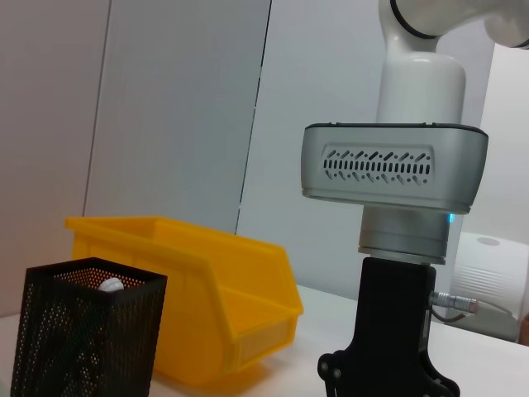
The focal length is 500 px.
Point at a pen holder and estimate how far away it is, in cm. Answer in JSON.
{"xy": [87, 339], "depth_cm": 33.2}
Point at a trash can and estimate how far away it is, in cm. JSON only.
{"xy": [207, 289], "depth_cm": 42.8}
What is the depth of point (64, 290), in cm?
33.6
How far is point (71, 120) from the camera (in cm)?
58.9
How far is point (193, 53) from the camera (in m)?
0.776
